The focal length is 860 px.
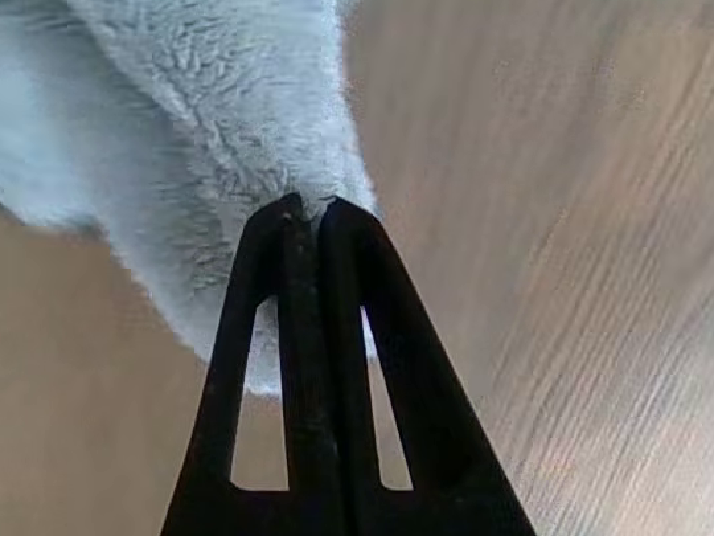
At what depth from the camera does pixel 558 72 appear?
32.1 centimetres

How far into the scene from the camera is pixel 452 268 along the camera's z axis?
0.346 meters

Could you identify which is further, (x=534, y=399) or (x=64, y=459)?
(x=534, y=399)

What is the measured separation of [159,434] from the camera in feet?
1.027

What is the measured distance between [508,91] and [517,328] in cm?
11.4

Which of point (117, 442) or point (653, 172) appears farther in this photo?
point (653, 172)

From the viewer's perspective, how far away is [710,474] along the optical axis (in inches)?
21.13

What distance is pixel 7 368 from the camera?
0.868ft

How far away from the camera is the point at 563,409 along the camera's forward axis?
432mm

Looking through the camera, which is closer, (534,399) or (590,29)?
(590,29)

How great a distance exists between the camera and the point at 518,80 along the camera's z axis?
313 millimetres

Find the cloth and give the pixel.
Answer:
(184, 45)

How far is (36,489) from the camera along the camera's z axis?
0.972 ft

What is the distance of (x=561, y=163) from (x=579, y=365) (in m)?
0.117

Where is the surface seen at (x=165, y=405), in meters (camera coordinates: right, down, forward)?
(-0.071, 0.050, 0.308)

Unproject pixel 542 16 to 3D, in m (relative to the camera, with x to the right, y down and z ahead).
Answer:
(0.062, -0.086, 0.304)

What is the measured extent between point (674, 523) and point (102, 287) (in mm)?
419

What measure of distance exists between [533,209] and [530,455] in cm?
14.7
